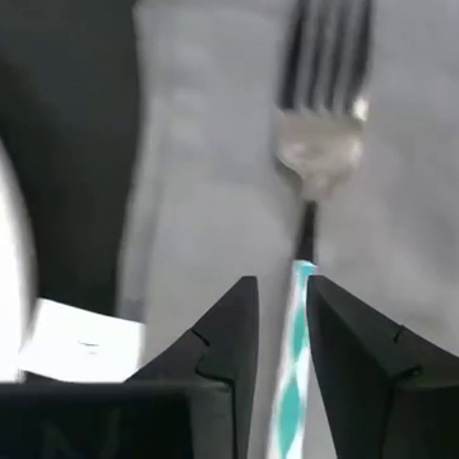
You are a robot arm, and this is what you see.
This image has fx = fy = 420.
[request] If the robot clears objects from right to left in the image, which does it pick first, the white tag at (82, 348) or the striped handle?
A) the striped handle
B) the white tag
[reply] A) the striped handle
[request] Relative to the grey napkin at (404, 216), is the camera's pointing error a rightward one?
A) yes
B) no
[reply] B) no
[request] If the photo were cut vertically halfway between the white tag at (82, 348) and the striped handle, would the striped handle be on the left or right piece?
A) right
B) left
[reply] A) right
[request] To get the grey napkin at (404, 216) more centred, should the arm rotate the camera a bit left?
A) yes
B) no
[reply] B) no
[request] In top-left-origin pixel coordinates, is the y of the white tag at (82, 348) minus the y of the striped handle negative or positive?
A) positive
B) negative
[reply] B) negative
